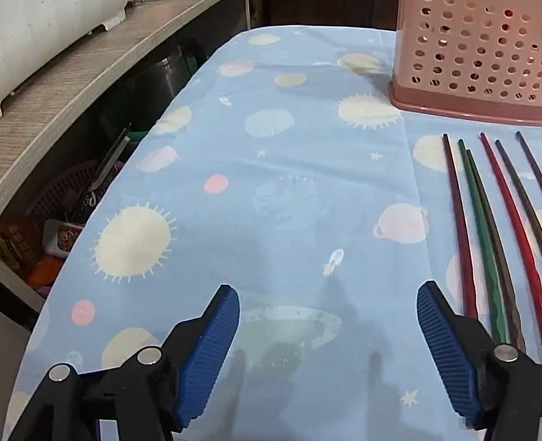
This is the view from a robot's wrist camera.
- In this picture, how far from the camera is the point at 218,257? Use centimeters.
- Depth: 22 centimeters.
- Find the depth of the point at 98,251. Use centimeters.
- The point at 98,251 sits about 23 centimeters away.
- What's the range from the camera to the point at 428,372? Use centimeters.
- Roughly 16 centimeters from the viewpoint.
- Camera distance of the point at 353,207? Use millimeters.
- Looks like 231 millimeters.
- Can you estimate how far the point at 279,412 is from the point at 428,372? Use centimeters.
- ~8 centimeters
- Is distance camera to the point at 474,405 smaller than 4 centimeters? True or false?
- false
